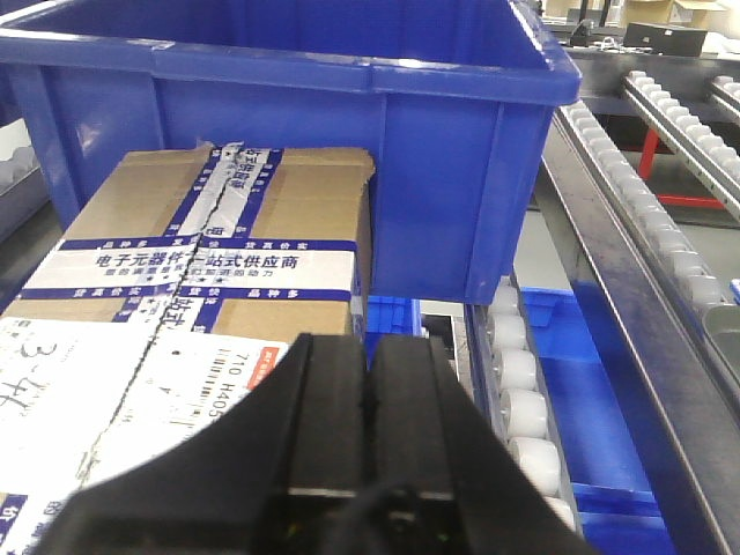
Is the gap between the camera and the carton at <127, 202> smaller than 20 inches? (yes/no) Yes
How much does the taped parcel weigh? Can't tell from the photo.
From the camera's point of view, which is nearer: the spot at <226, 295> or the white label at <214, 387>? The white label at <214, 387>
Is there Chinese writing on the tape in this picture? Yes, there is.
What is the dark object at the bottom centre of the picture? It is a black gripper, with its jaws pointing into the scene.
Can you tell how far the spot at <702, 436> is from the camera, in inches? About 11.9 inches
